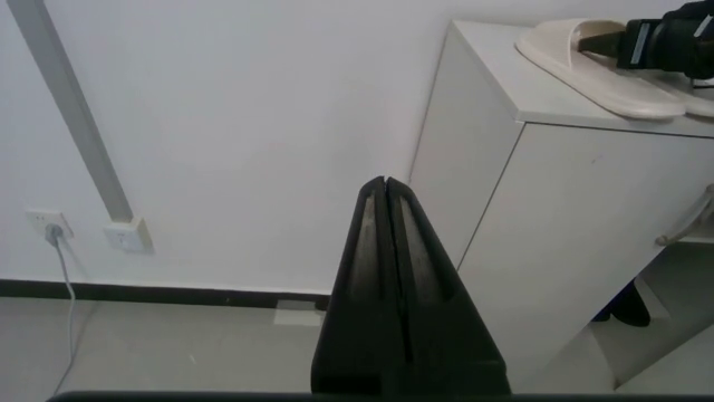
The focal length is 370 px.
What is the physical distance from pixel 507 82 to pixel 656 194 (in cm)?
18.7

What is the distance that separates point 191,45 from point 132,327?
69.4 cm

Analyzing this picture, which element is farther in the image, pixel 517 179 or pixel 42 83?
pixel 42 83

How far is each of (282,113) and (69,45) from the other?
308 millimetres

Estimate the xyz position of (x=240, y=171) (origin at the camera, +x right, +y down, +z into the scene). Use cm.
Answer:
(-20.7, -6.0, 65.8)

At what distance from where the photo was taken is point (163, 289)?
0.875 metres

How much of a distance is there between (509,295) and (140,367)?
80.1 centimetres

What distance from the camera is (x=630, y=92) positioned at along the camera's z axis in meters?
0.306

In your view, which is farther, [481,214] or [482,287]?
[482,287]

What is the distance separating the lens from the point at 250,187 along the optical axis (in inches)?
26.86

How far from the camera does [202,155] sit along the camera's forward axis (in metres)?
0.635

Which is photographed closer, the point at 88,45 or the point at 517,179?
the point at 517,179

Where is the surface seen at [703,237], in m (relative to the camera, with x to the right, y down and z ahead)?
(0.491, 0.046, 0.508)

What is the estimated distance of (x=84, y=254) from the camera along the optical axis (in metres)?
0.801

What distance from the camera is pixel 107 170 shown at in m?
0.641

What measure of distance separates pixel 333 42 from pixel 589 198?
38.0cm

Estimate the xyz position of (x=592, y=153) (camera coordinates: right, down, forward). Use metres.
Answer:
(0.203, -0.043, 0.308)

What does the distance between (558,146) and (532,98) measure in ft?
0.150

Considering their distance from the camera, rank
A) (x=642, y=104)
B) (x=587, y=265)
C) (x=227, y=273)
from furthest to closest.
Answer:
(x=227, y=273), (x=587, y=265), (x=642, y=104)

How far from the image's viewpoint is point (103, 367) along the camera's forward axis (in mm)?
800

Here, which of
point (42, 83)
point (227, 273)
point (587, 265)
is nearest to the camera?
point (587, 265)

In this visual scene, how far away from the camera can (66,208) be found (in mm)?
716

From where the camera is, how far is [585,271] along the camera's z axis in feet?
1.423
